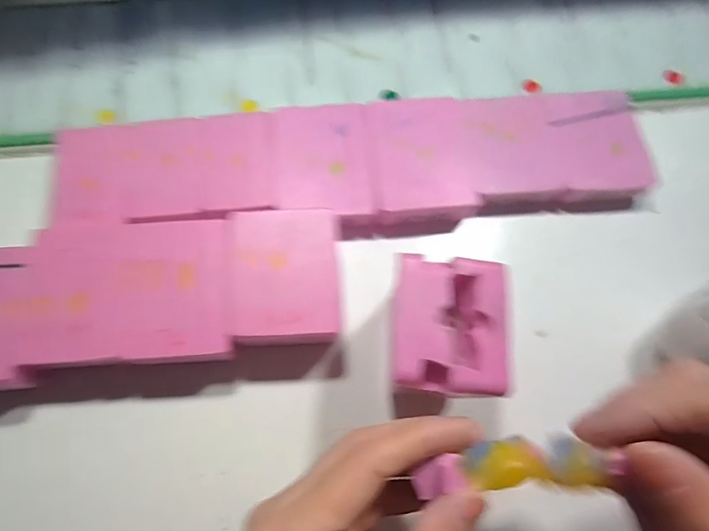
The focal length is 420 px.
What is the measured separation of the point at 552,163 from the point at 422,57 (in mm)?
115

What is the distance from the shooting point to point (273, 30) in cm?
29.7

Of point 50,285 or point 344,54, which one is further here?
point 344,54

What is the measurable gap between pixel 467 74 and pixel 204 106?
179 millimetres

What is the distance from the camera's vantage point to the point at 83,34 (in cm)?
28.7

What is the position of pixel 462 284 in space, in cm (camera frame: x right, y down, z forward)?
(4.4, 0.8, 18.1)

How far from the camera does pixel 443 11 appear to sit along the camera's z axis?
0.314m

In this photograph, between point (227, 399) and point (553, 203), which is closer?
point (227, 399)

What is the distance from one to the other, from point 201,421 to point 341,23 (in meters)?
0.283

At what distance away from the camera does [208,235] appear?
21.8 centimetres

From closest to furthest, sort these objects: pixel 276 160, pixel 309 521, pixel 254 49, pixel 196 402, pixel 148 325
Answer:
1. pixel 309 521
2. pixel 148 325
3. pixel 196 402
4. pixel 276 160
5. pixel 254 49

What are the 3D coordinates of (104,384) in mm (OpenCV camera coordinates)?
(-136, 64, 216)

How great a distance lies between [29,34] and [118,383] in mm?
265

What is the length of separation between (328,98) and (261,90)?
0.046m

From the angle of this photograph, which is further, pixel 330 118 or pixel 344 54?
pixel 344 54

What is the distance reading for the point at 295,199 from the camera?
242 mm

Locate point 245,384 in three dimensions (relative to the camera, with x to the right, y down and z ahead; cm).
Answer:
(-6.0, 6.5, 22.5)

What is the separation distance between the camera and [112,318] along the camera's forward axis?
7.82 inches

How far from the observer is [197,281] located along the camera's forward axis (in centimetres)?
20.9

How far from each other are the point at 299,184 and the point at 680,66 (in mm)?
275

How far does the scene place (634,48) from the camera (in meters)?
0.311

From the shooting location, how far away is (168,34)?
0.290 m

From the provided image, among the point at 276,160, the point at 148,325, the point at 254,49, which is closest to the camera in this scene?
the point at 148,325
